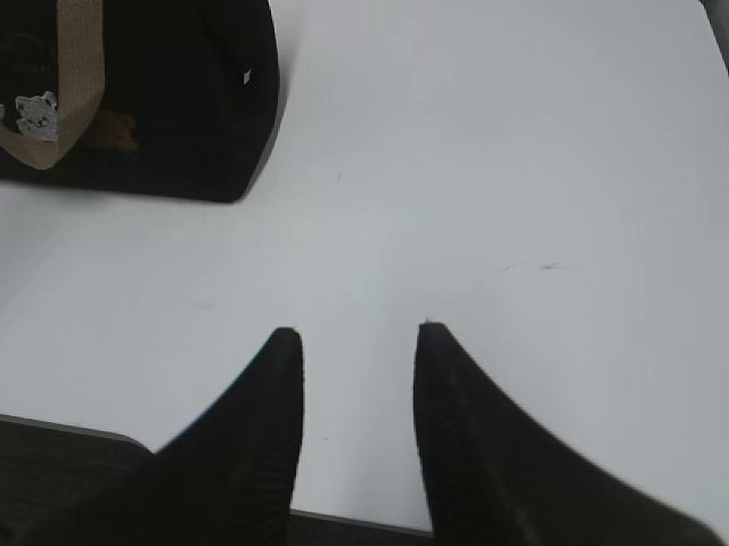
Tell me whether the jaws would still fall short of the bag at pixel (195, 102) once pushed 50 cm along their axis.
No
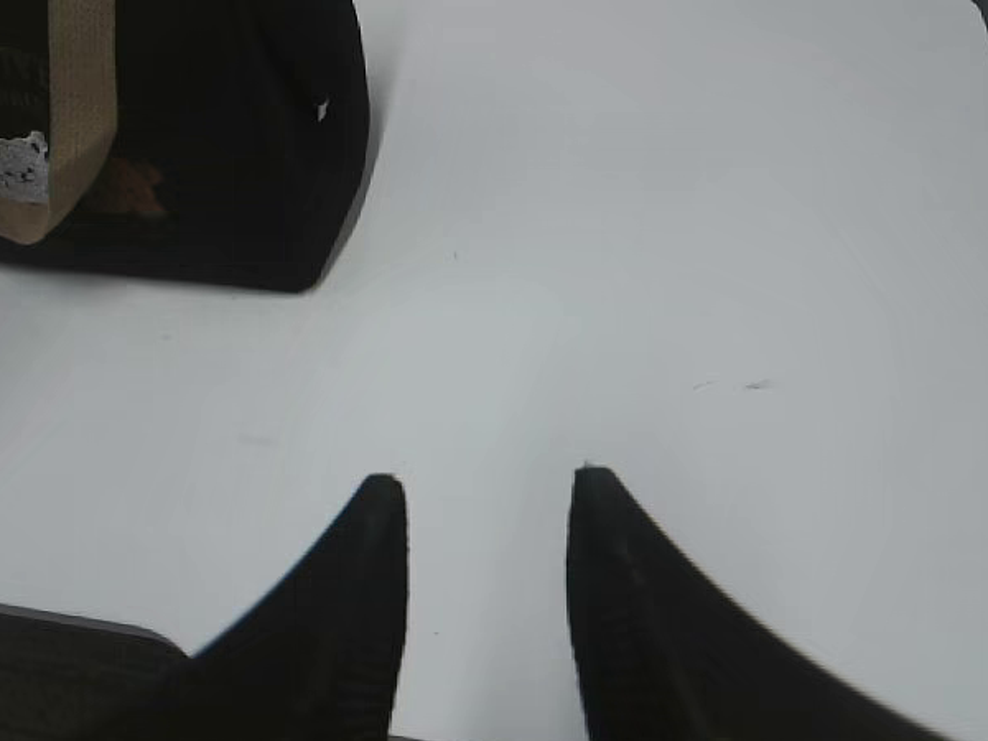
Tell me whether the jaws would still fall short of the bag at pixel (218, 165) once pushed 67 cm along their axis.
No
